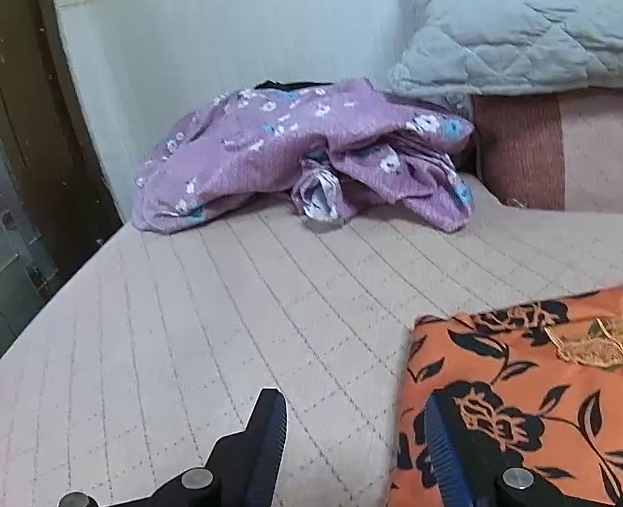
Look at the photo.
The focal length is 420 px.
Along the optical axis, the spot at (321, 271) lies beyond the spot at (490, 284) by 5.9 centimetres.
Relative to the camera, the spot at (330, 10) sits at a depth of 70.4 centimetres.
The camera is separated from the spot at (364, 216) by 44.9 centimetres.
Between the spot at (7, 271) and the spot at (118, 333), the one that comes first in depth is the spot at (118, 333).
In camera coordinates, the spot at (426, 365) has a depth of 22.8 centimetres.
